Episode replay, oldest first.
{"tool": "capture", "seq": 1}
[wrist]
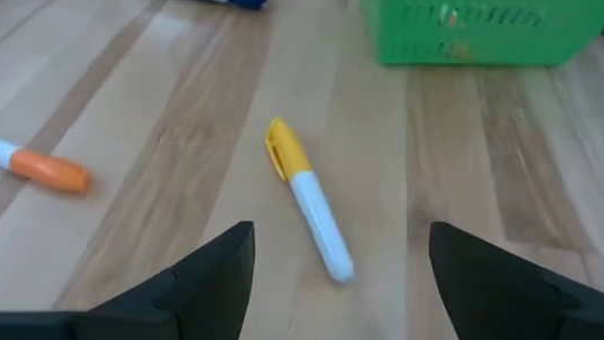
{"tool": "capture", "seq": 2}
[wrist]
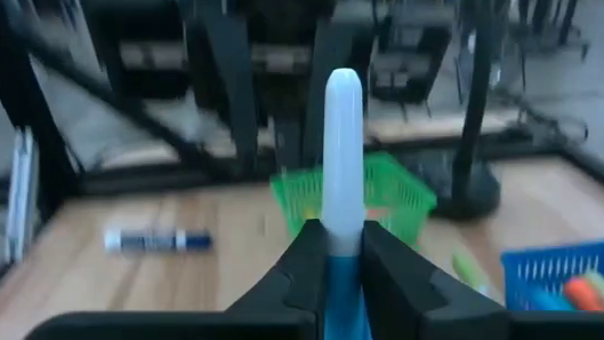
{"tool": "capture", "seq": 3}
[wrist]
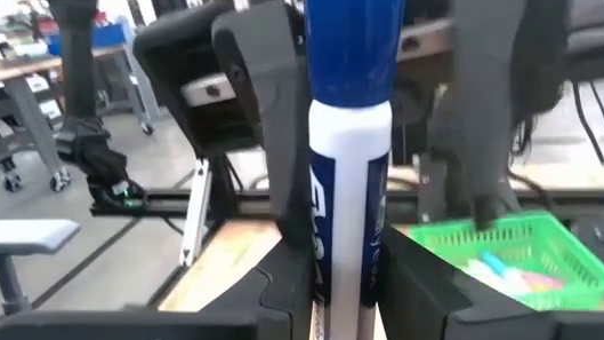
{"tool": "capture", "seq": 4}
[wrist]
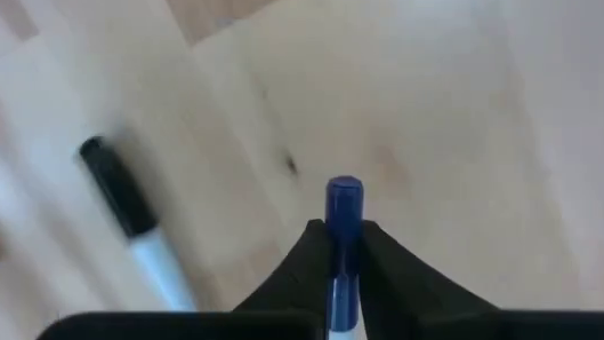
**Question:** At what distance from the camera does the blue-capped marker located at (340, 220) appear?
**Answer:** roughly 4.0 inches

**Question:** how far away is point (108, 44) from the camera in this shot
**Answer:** roughly 4.6 inches

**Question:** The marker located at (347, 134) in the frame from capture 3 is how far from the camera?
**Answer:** roughly 2.7 inches

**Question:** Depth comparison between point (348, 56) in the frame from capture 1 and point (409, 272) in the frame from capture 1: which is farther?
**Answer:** point (348, 56) in the frame from capture 1

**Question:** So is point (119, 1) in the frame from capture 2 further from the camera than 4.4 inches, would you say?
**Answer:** yes

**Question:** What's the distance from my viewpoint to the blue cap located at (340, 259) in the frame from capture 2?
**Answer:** roughly 3.7 inches

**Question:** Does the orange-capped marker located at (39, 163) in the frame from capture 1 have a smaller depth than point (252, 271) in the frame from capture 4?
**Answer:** no

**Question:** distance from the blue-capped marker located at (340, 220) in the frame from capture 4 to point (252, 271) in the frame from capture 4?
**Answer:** roughly 2.0 inches

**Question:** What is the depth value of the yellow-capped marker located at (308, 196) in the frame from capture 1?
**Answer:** roughly 6.4 inches

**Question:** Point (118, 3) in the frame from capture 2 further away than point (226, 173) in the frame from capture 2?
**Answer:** no

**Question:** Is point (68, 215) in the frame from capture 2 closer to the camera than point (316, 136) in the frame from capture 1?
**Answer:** no

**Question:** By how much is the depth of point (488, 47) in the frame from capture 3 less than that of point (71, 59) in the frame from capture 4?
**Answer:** 1.2 inches

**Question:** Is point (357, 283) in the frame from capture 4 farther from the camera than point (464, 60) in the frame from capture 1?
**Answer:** no

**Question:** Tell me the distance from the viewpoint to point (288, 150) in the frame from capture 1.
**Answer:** roughly 7.0 inches

